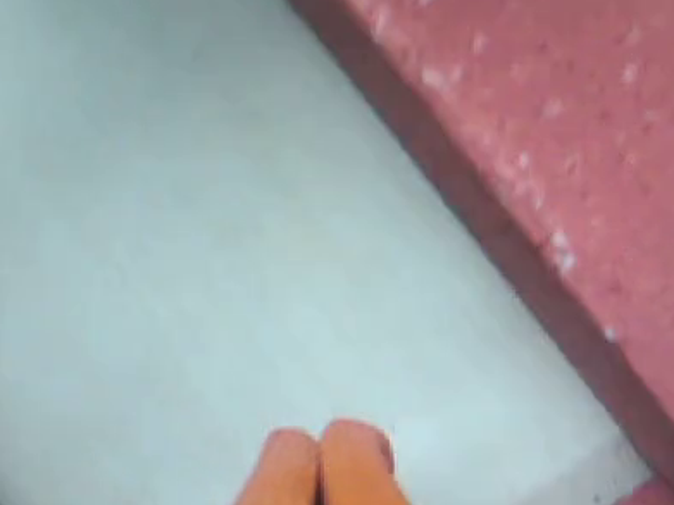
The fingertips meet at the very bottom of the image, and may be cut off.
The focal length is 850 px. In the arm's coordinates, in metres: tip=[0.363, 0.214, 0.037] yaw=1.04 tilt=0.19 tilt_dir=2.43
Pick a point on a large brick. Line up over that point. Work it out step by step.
Large brick: at (630, 76)
Where the gripper would land: (311, 380)
Error right in the image ≈ 0.042 m
Error up in the image ≈ 0.058 m
Image right, in the arm's axes = (cos(yaw), sin(yaw)) = (cos(1.04), sin(1.04)) = (0.506, 0.862)
Image up, in the arm's axes = (-sin(yaw), cos(yaw)) = (-0.862, 0.506)
Move = error right * image right + error up * image up = 0.042 * (0.506, 0.862) + 0.058 * (-0.862, 0.506) = (-0.029, 0.066) m
Target = tip + move = (0.363, 0.214) + (-0.029, 0.066) = (0.334, 0.280) m
Distance to move = sqrt((-0.029)^2 + 0.066^2) = 0.072 m
Lined up already (within 0.02 m)? 0.072 >= 0.02, so no
